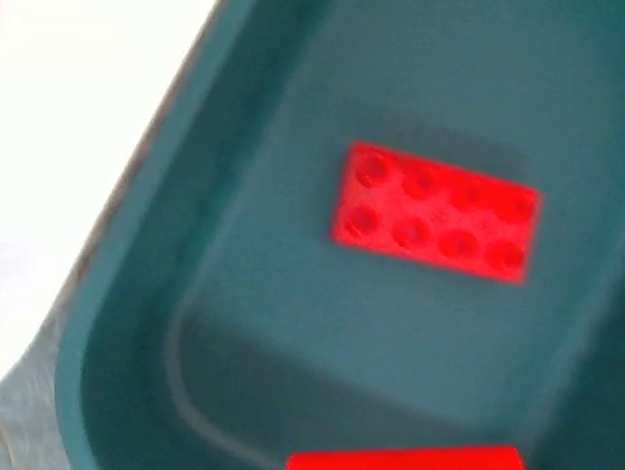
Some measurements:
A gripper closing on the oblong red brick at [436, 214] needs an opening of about 1.2 inches.
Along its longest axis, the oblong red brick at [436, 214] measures 2.5 inches.
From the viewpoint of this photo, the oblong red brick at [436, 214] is 7.9 inches away.
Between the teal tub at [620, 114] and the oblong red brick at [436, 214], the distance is 3.5 inches.
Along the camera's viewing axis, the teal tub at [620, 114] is 9.2 inches out.
